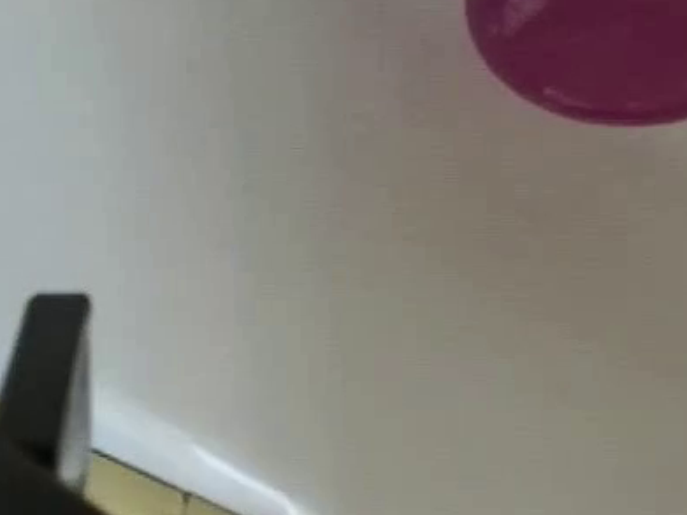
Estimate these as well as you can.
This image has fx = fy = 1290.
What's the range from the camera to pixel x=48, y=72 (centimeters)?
26.5cm
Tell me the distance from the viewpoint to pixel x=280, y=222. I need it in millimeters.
286mm
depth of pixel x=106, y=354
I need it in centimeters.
26.0cm
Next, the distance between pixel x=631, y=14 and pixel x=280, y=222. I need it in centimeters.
9.2cm
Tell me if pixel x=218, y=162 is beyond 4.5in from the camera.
yep
